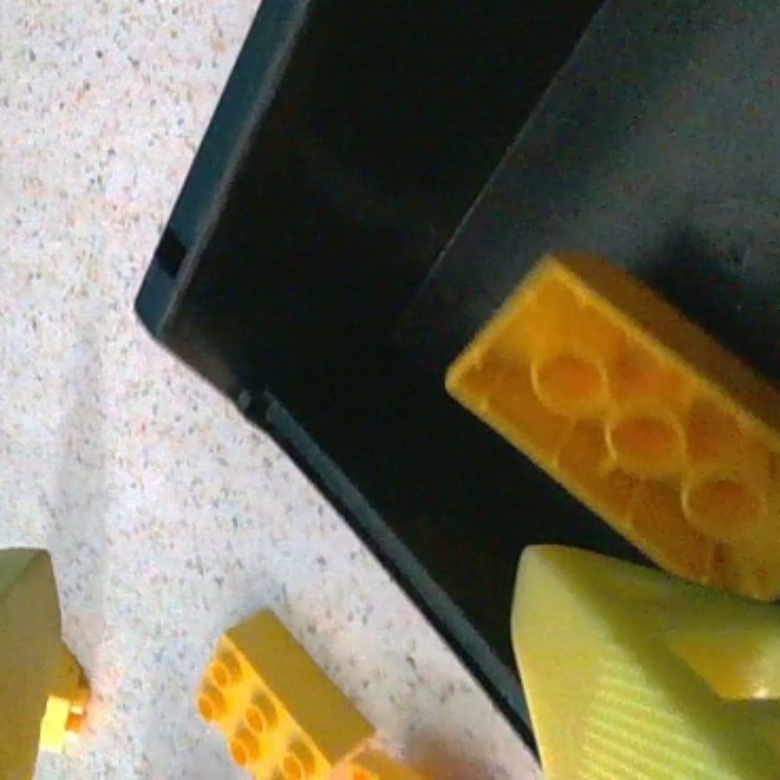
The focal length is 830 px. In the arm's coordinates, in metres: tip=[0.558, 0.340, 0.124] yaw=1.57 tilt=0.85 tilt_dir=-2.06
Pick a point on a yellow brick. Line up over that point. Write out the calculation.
Yellow brick: at (662, 424)
Where the gripper would land: (583, 443)
Offset right in the image ≈ 0.012 m
Offset up in the image ≈ 0.005 m
Image right, in the arm's axes = (cos(yaw), sin(yaw)) = (cos(1.57), sin(1.57)) = (0.001, 1.000)
Image up, in the arm's axes = (-sin(yaw), cos(yaw)) = (-1.000, 0.001)
Move = offset right · image right + offset up · image up = 0.012 · (0.001, 1.000) + 0.005 · (-1.000, 0.001) = (-0.005, 0.012) m
Target = tip + move = (0.558, 0.340) + (-0.005, 0.012) = (0.553, 0.352) m
Distance to move = √((-0.005)² + 0.012²) = 0.013 m
Lined up already (within 0.02 m)? 0.013 < 0.02, so yes
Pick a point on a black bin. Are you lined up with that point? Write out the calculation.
Black bin: at (439, 39)
Where the gripper would land: (583, 443)
Offset right in the image ≈ -0.018 m
Offset up in the image ≈ 0.070 m
Image right, in the arm's axes = (cos(yaw), sin(yaw)) = (cos(1.57), sin(1.57)) = (0.001, 1.000)
Image up, in the arm's axes = (-sin(yaw), cos(yaw)) = (-1.000, 0.001)
Move = offset right · image right + offset up · image up = -0.018 · (0.001, 1.000) + 0.070 · (-1.000, 0.001) = (-0.070, -0.018) m
Target = tip + move = (0.558, 0.340) + (-0.070, -0.018) = (0.488, 0.322) m
Distance to move = √((-0.070)² + (-0.018)²) = 0.072 m
Lined up (within 0.02 m)? 0.072 ≥ 0.02, so no
